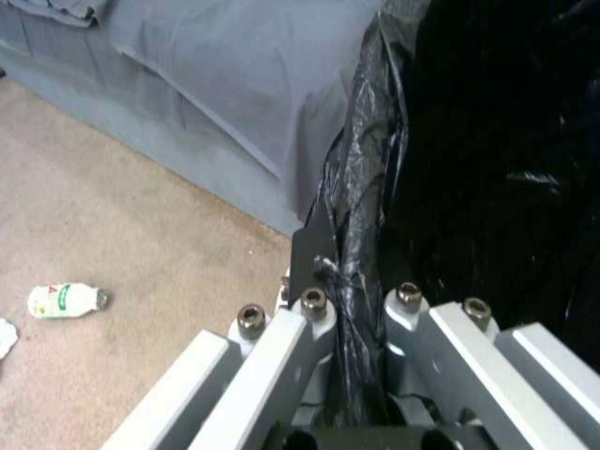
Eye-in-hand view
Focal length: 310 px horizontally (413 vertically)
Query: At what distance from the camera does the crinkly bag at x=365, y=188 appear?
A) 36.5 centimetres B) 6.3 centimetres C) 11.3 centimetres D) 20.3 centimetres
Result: C
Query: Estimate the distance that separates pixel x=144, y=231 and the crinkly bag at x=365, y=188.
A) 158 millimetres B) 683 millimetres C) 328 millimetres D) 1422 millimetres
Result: B
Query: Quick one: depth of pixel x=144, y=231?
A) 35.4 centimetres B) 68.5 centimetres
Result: B
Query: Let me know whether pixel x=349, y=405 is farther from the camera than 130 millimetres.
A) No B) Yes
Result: A
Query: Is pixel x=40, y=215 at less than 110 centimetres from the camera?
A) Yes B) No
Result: A
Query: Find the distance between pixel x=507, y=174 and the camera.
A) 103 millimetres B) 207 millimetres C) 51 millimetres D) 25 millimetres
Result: B
